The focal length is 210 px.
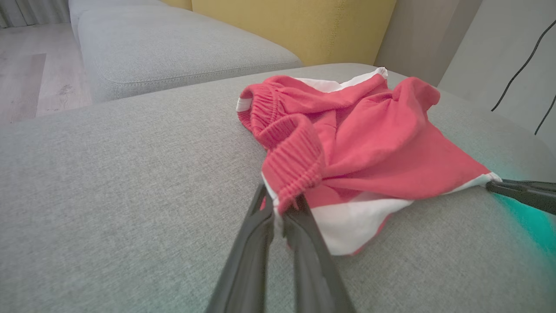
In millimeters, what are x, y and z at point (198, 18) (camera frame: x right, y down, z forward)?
(-322, -596, 838)

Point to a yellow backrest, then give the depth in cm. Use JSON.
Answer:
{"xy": [295, 26], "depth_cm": 69.9}

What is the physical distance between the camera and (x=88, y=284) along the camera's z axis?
10.4 centimetres

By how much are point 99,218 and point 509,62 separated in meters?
1.185

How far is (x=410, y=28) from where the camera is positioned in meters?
0.715

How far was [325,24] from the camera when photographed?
0.630 metres

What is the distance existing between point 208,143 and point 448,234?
0.211 metres

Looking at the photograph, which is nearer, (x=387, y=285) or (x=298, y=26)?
(x=387, y=285)

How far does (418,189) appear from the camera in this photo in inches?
6.49

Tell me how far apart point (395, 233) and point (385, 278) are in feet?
0.118

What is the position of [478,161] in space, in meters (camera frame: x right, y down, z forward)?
(0.243, -0.007, 0.249)

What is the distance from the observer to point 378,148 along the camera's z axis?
0.534ft

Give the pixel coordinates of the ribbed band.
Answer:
(291,169)

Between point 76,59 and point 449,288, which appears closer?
point 449,288

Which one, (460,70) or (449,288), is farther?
(460,70)

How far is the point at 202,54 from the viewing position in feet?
1.674

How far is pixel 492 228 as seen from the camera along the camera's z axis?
0.168m

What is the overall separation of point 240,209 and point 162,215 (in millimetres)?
51

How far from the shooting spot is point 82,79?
3.732ft
